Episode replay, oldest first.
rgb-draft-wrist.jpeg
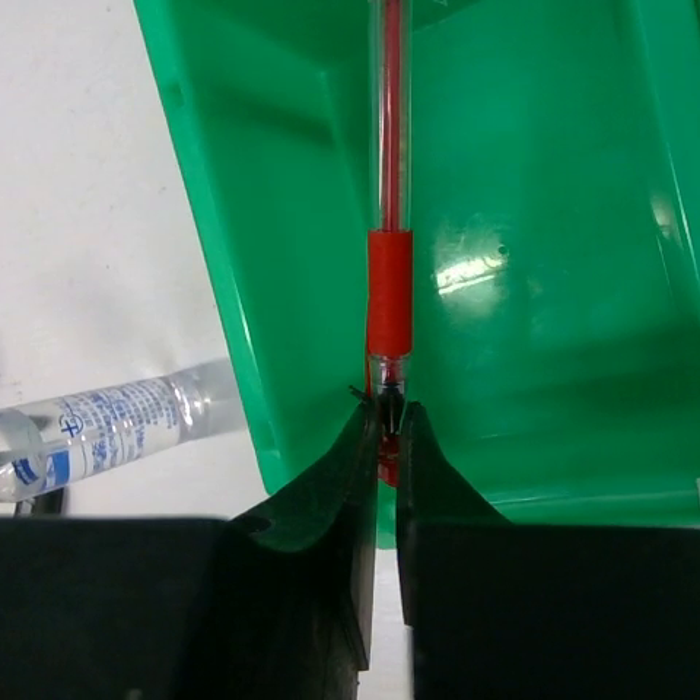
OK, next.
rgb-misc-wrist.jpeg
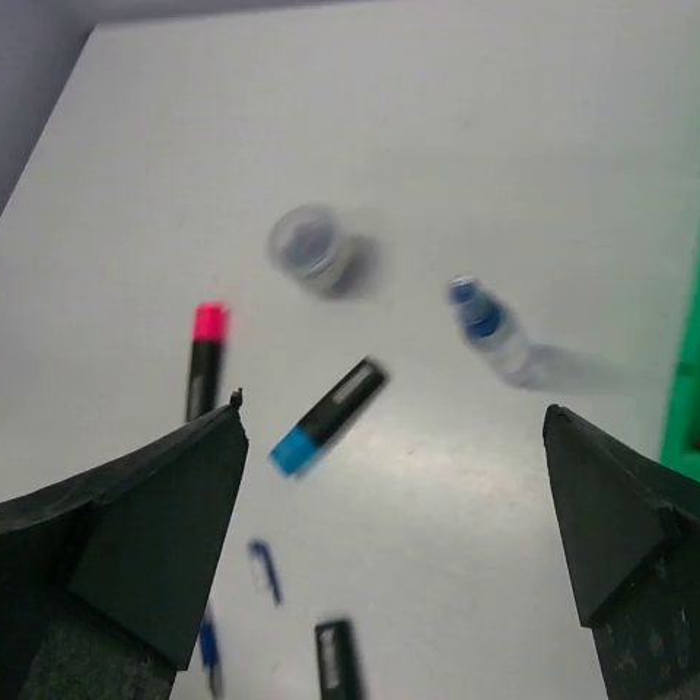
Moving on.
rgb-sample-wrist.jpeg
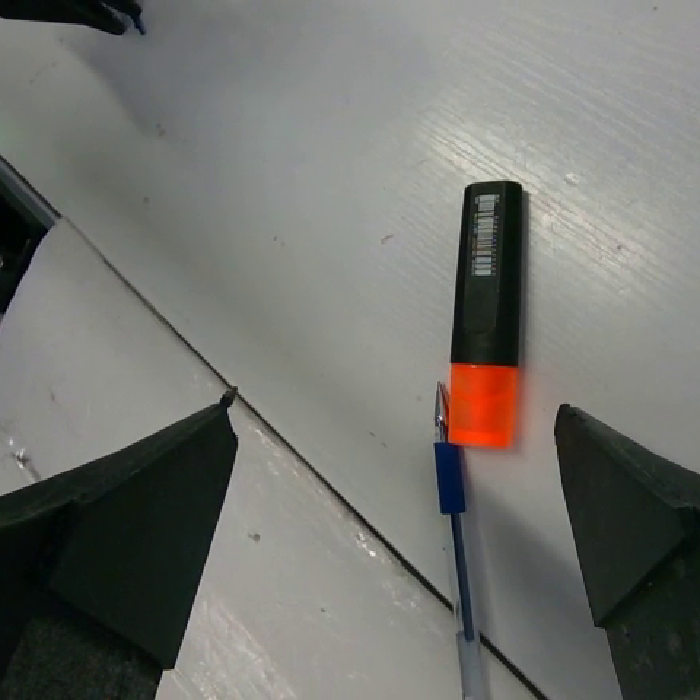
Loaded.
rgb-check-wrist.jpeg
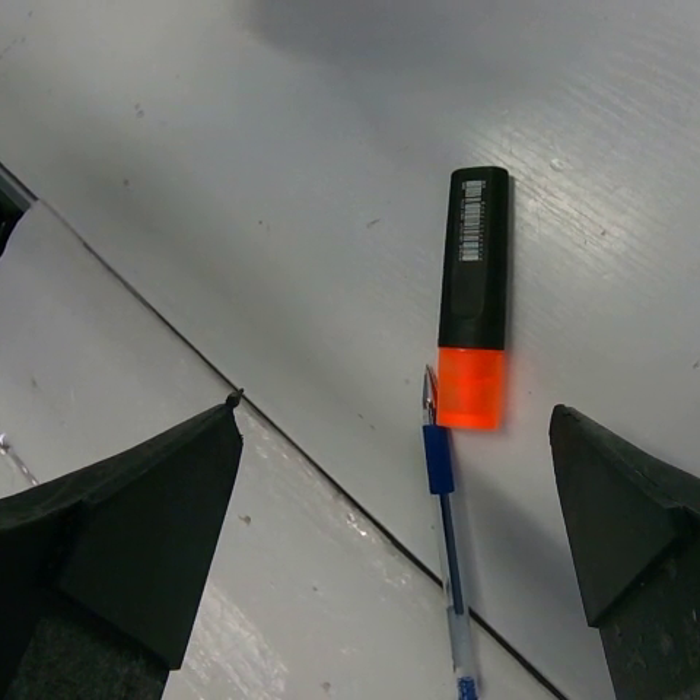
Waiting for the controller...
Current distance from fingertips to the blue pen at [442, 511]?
The blue pen at [442, 511] is 105mm away.

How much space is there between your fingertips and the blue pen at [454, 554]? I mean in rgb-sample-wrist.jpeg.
Approximately 110mm.

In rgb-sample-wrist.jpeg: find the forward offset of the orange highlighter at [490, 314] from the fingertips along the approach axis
Still 70mm.

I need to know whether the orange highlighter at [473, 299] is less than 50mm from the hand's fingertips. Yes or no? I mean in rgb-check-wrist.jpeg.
no

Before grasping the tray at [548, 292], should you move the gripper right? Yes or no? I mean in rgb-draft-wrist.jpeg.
yes

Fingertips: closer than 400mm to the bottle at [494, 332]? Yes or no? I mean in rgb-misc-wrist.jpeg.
yes

